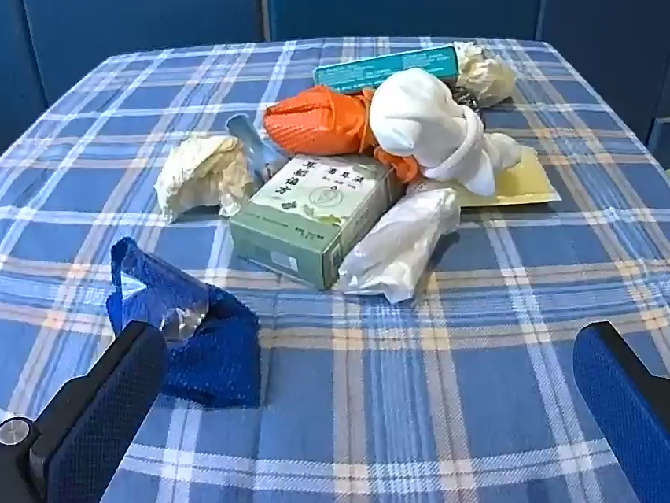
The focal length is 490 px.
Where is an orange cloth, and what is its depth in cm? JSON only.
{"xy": [322, 120], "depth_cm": 27.0}
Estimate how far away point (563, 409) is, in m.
0.178
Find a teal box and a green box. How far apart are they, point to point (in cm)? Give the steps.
Teal box: at (344, 78), depth ≈ 29.8 cm
Green box: at (317, 205), depth ≈ 24.8 cm
Offset in the image plane ≈ 7.8 cm
Depth offset = 29.8 − 24.8 = 5.0 cm
Distance = √(offset in the image plane² + depth offset²) = √(7.8² + 5.0²) = 9.3 cm
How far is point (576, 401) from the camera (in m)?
0.181
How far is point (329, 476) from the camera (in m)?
0.156
